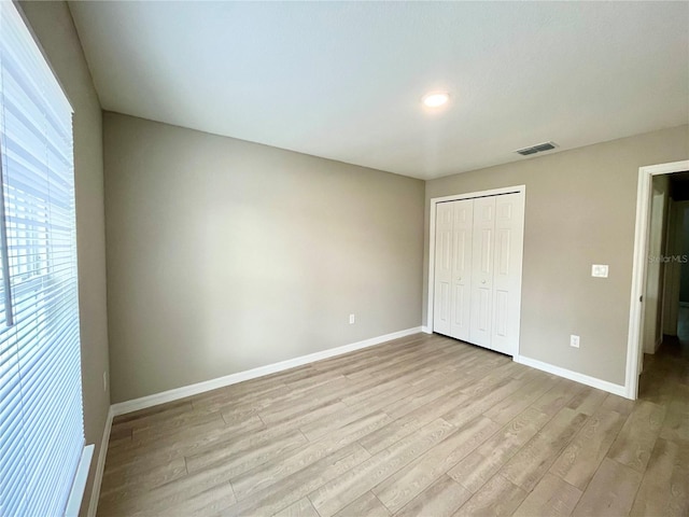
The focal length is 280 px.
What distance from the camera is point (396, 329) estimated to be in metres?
4.16

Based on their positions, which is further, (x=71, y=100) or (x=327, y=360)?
(x=327, y=360)

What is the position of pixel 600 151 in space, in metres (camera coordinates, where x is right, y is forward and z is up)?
(2.45, 2.73, 1.03)

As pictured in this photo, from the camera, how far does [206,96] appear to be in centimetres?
195

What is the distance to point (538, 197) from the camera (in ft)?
10.3

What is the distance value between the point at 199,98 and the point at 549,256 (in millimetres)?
3590

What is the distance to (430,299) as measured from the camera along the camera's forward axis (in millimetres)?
4367

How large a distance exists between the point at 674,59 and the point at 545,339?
2.57 m

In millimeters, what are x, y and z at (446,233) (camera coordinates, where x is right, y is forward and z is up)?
(1472, 4117, 366)

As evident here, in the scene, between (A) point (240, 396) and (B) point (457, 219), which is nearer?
(A) point (240, 396)

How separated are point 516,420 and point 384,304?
2020 millimetres

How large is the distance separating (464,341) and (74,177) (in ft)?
13.9

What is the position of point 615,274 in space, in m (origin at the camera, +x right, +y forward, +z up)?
(2.53, 2.66, -0.15)

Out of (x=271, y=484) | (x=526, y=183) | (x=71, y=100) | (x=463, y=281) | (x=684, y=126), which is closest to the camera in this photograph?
(x=71, y=100)

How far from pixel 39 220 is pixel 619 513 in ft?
9.44

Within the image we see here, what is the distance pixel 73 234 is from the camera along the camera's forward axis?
1.33 metres

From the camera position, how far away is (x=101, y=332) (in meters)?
1.95

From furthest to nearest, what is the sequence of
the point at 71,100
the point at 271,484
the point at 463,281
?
the point at 463,281 → the point at 271,484 → the point at 71,100

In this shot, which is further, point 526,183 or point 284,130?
point 526,183

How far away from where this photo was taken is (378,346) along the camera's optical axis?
3.83 m

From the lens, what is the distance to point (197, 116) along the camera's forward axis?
2.26m

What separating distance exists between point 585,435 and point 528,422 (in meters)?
0.35

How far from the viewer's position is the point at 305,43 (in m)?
1.45
